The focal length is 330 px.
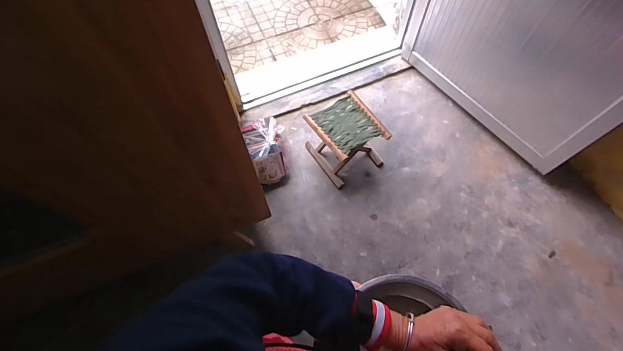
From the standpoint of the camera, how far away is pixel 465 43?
1418 millimetres

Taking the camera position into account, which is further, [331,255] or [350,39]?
[350,39]

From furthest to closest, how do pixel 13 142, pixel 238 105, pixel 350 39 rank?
1. pixel 350 39
2. pixel 238 105
3. pixel 13 142

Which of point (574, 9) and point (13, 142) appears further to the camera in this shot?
point (574, 9)

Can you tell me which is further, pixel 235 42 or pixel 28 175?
pixel 235 42

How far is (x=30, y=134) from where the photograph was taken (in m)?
0.539

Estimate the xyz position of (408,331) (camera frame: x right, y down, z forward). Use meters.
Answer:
(0.127, 0.204, 0.428)

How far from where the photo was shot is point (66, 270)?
125.3 centimetres

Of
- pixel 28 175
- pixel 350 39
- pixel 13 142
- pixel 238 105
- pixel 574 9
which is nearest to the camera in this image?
pixel 13 142

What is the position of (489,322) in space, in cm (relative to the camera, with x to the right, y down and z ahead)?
(67.9, 56.1, 125.2)

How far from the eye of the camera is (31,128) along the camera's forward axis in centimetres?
53.2

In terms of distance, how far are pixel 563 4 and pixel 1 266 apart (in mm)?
2008

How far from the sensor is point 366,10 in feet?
7.228

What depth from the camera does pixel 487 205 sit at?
57.06 inches

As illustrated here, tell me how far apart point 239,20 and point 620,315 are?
8.098 feet

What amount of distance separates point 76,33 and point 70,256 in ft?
3.746

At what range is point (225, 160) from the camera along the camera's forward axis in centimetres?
78.3

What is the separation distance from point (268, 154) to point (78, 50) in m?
0.954

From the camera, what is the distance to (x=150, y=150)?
68.2 centimetres

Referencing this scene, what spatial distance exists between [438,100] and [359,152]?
520 mm

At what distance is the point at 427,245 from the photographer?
1381mm

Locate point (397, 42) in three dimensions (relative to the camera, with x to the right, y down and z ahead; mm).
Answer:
(462, -720, 1769)

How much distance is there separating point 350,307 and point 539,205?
4.552ft
